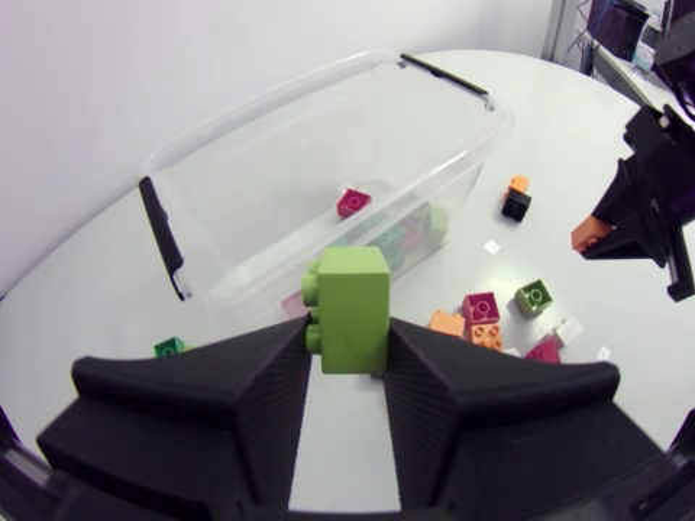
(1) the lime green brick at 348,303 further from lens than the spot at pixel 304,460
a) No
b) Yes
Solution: a)
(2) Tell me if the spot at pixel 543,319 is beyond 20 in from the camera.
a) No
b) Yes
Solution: a)
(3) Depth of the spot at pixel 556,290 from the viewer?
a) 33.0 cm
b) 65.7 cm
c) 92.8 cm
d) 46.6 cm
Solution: a)
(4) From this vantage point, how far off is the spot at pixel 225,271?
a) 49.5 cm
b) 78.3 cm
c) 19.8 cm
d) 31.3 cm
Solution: d)
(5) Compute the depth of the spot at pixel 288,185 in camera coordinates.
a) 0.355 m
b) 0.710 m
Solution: a)
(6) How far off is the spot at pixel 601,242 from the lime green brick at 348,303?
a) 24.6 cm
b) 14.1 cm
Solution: a)
